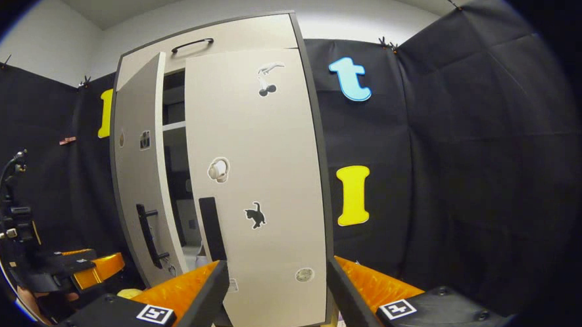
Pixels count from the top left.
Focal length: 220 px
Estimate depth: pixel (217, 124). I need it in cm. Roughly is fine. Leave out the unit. 40
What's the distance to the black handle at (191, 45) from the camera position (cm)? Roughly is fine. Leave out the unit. 42
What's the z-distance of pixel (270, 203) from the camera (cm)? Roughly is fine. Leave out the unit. 41
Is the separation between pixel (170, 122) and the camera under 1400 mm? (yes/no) yes
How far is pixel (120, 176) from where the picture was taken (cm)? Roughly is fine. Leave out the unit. 39
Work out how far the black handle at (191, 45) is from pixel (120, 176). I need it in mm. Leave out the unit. 414
